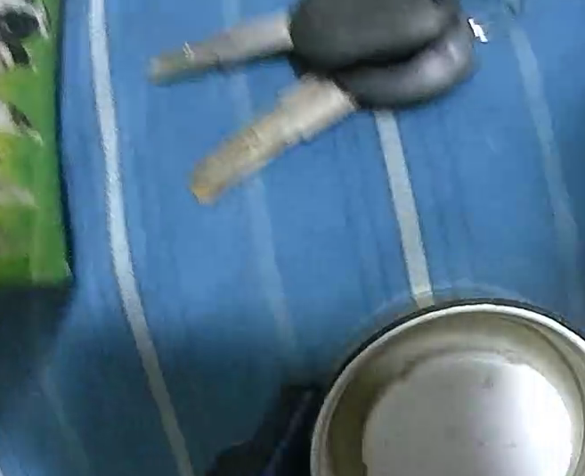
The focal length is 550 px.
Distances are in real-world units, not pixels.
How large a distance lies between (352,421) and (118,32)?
0.104 meters

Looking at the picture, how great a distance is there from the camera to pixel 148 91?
0.407 ft

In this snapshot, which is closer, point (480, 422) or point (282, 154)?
point (480, 422)

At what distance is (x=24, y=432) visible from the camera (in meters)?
0.130

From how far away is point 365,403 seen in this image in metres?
0.098

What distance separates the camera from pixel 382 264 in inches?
4.57

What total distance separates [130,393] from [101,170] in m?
0.052

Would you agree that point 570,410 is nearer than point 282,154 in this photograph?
Yes

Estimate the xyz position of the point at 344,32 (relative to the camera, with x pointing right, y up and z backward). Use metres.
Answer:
(0.009, 0.044, -0.112)

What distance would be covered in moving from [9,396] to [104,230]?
55 millimetres

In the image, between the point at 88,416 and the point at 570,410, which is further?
the point at 88,416

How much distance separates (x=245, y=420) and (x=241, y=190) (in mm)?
51

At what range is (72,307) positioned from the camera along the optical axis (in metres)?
0.127

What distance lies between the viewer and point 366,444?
9.7 centimetres

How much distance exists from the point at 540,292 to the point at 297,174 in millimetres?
60

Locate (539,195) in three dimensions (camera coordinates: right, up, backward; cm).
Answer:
(5.4, 1.0, -11.1)

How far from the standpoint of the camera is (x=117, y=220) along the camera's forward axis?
0.125 m

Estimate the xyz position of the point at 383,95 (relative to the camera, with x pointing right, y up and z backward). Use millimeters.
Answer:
(18, 30, -113)

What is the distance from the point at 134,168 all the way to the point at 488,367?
89mm

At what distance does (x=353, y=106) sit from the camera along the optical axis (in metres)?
0.116

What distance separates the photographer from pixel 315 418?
0.101 metres
